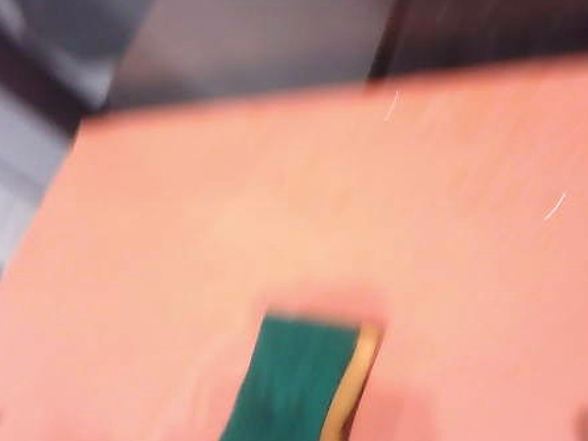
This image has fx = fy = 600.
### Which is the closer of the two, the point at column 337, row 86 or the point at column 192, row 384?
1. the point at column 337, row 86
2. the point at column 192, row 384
2

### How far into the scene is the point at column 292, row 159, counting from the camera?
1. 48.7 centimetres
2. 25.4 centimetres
1

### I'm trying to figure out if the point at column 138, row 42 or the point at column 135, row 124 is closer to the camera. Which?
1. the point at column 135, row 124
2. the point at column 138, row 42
1

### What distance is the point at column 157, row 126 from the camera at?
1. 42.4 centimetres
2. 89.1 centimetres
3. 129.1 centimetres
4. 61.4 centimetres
4

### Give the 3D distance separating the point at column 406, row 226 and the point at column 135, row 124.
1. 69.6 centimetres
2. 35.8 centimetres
2

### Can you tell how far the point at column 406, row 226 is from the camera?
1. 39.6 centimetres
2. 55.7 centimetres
1

